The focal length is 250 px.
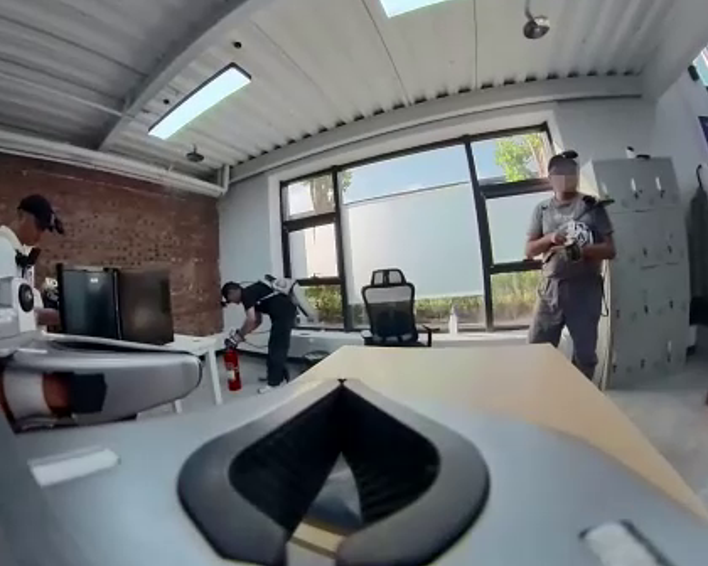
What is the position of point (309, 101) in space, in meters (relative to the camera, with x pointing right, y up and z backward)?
(-0.438, 1.785, -2.114)

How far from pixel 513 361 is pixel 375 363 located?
547 mm

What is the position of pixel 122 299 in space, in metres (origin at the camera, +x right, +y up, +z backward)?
(-1.179, -0.110, -1.025)

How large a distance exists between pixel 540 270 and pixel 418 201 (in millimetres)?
1505

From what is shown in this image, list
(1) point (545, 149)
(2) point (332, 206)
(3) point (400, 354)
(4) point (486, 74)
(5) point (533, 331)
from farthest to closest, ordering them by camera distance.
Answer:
(2) point (332, 206)
(1) point (545, 149)
(4) point (486, 74)
(5) point (533, 331)
(3) point (400, 354)

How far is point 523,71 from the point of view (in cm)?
163.7

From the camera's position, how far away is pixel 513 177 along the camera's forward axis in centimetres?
230.4

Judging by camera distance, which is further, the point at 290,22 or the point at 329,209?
the point at 329,209

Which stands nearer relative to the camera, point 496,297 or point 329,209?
point 496,297

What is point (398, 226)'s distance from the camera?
2877mm

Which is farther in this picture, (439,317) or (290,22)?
(439,317)

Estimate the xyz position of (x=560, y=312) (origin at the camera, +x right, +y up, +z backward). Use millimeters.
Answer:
(1192, -195, -1248)

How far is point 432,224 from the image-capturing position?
2.71 metres

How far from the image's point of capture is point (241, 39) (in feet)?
4.01

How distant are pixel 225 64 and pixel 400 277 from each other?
2396 mm

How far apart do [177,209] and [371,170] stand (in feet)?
8.84

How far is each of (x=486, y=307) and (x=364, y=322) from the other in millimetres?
1409

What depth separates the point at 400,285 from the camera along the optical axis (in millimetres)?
2392

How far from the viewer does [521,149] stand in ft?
7.31

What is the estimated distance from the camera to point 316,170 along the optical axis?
10.423 ft

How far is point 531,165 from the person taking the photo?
7.244 ft

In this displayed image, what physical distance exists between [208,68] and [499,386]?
265.9cm

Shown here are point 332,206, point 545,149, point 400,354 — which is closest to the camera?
point 400,354
